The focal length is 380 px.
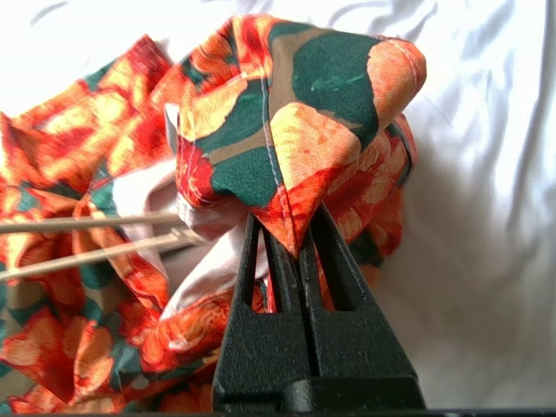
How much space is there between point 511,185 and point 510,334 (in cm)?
12.3

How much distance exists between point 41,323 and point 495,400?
362 mm

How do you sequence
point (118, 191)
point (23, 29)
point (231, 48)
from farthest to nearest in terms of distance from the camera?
point (23, 29)
point (118, 191)
point (231, 48)

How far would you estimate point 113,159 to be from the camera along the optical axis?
11.78 inches

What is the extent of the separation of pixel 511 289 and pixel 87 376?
340mm

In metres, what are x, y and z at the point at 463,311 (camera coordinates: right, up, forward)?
(0.151, -0.085, 0.318)

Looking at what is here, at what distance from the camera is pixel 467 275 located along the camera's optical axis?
1.052ft

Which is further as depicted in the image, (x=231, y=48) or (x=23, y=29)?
(x=23, y=29)

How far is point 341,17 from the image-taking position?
0.350 meters

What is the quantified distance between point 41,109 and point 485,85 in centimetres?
40.5

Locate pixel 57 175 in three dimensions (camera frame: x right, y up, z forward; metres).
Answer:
(-0.187, 0.028, 0.309)

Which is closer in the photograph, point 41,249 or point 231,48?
point 231,48

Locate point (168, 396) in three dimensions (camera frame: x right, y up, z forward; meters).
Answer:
(-0.090, -0.154, 0.304)

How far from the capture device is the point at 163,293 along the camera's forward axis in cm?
30.2

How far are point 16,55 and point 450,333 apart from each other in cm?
46.9

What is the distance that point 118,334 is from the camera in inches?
11.60

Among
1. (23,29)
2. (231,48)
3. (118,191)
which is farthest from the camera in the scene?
(23,29)

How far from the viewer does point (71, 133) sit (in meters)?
0.337

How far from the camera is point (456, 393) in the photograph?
312 millimetres

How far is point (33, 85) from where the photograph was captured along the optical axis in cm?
34.8

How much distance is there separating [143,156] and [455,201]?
0.259 meters

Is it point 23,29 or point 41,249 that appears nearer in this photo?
point 41,249

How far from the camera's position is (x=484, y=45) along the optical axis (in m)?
0.343
